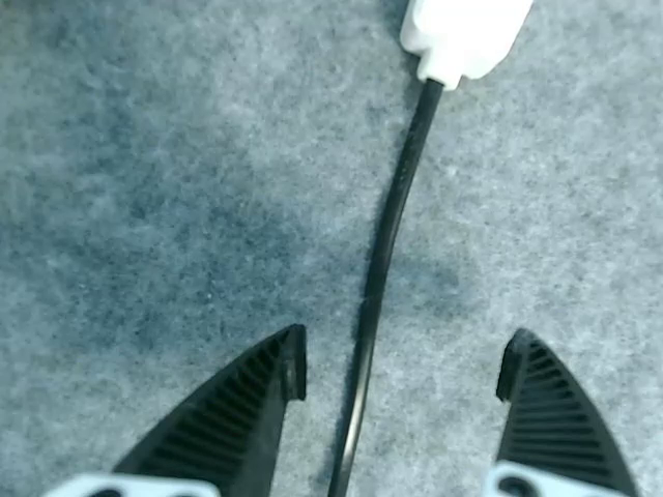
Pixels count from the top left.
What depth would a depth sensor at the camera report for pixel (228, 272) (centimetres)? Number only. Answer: 13
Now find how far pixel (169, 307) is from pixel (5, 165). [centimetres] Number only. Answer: 6
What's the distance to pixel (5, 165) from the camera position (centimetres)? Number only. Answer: 12
